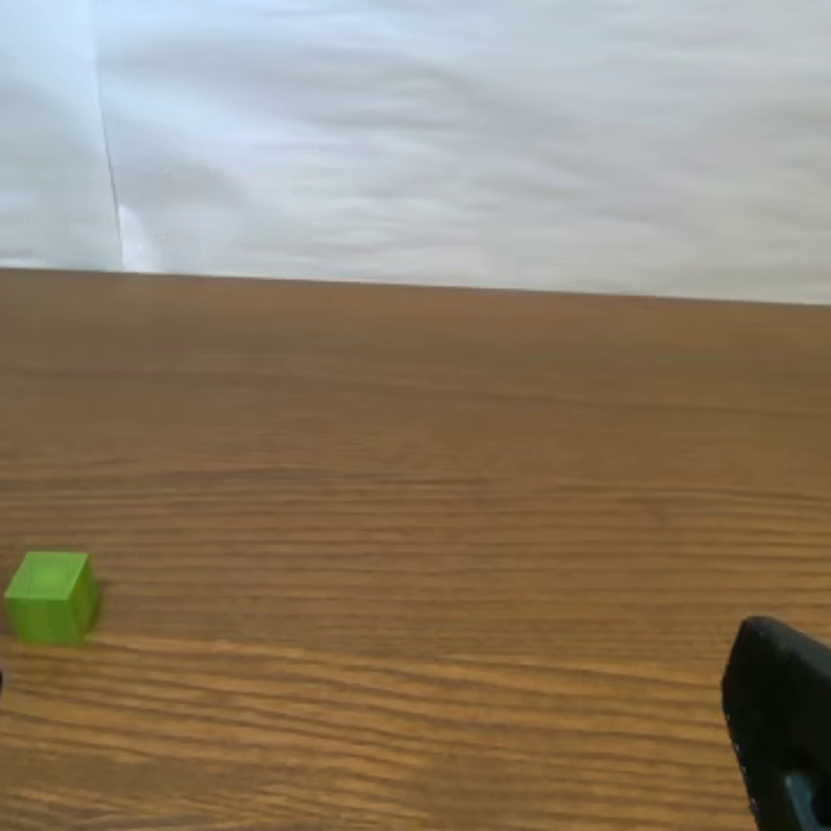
How broad is the green cube?
Approx. 0.036 metres
How far back from the lens is the green cube?
Approx. 0.297 metres
